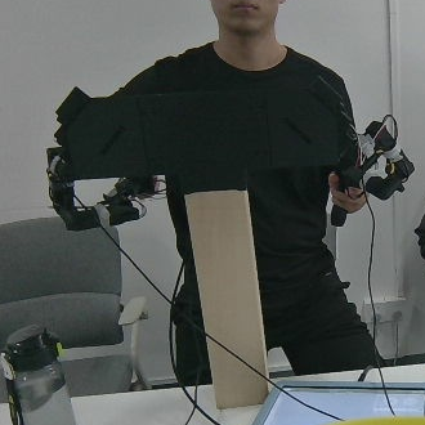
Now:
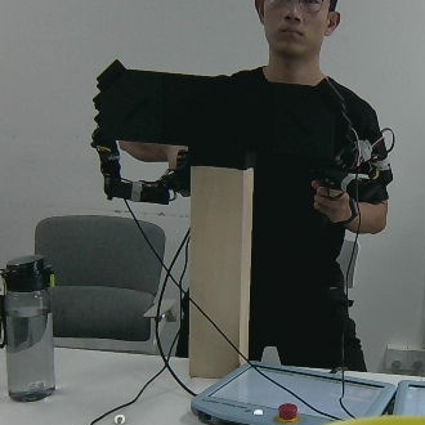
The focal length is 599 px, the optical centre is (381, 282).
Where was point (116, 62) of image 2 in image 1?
[75, 90]
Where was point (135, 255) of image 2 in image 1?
[89, 255]
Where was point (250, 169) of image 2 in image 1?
[246, 185]
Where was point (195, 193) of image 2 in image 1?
[194, 221]
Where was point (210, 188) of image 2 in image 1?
[210, 214]
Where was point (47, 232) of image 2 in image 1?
out of view
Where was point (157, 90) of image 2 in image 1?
[132, 116]
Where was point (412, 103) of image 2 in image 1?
[356, 46]
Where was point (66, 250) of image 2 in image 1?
[10, 263]
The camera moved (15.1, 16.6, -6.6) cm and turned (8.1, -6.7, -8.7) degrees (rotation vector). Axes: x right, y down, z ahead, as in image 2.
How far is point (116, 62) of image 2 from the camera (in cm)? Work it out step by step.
Match in image 1: (75, 90)
Lens distortion: small
Without the rotation = (75, 90) rotated by (-8.1, 6.7, 8.7) degrees = (191, 152)
Shift in y = 152 − 62 = 90 px
Pixels from centre = 152 − 282 = -130 px
Depth = (focal length × move down − pixels from centre × move ahead) ÷ shift = (599 × 16.6 − (-130) × (-6.6)) ÷ 90 = (9943.4 − 858) ÷ 90 = 9085.4 ÷ 90 = 100.9 cm
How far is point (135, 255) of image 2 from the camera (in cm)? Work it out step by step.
Match in image 1: (89, 255)
Lens distortion: small
Without the rotation = (89, 255) rotated by (-8.1, 6.7, 8.7) degrees = (172, 302)
Shift in y = 302 − 255 = 47 px
Pixels from centre = 302 − 282 = 20 px
Depth = (focal length × move down − pixels from centre × move ahead) ÷ shift = (599 × 16.6 − 20 × (-6.6)) ÷ 47 = (9943.4 − (-132)) ÷ 47 = 10075.4 ÷ 47 = 214.4 cm
